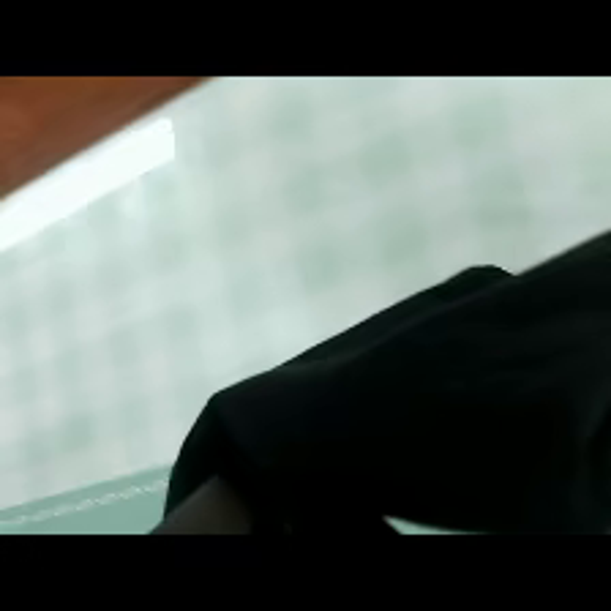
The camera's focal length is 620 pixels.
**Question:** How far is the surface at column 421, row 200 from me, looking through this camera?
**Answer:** 0.527m

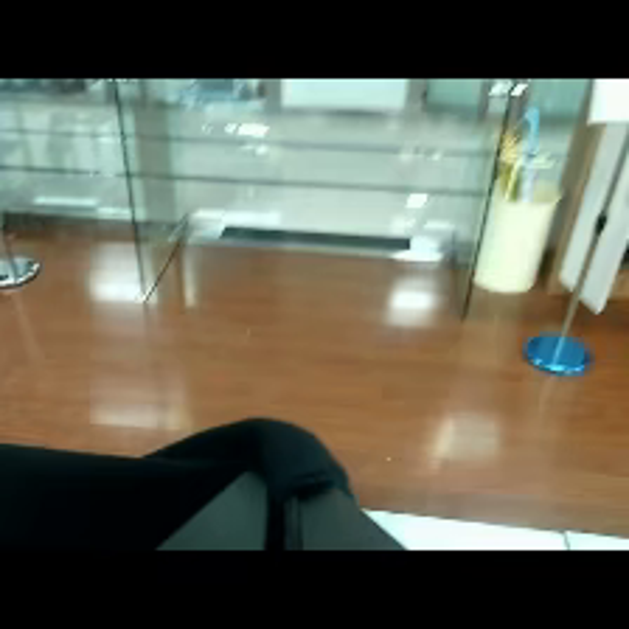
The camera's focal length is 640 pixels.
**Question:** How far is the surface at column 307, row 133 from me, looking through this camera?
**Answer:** 1.201m

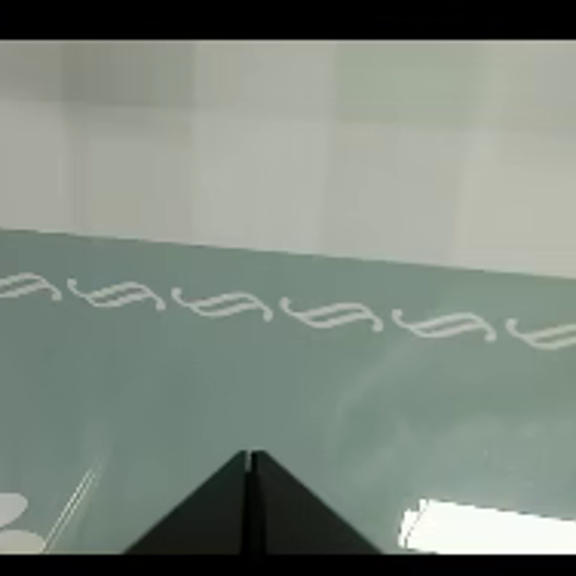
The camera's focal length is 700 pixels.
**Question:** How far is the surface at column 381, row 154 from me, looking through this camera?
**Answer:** 0.229m

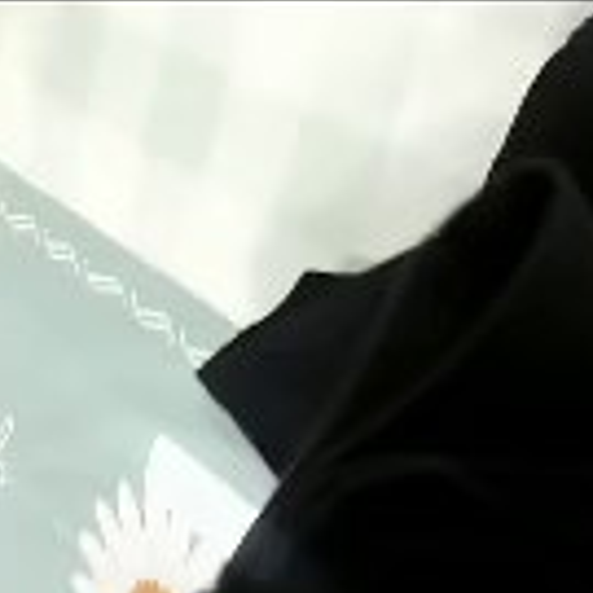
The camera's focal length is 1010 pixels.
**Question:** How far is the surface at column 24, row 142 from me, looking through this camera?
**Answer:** 0.468m

